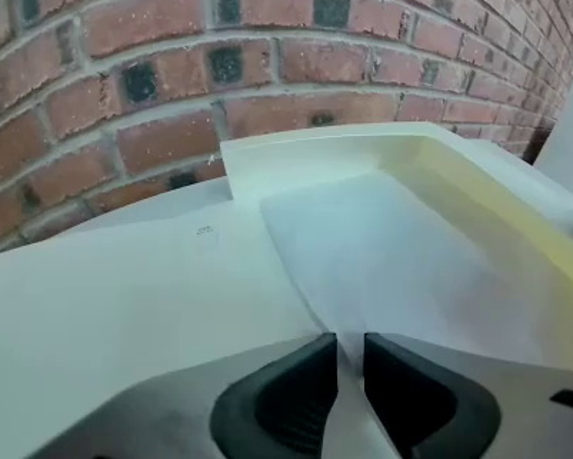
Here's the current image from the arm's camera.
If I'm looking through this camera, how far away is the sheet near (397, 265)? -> It's roughly 12.9 cm from the lens.
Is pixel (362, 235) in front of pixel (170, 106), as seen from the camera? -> Yes.
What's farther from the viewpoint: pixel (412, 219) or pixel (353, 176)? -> pixel (353, 176)
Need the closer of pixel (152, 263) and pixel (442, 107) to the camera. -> Pixel (152, 263) is in front.
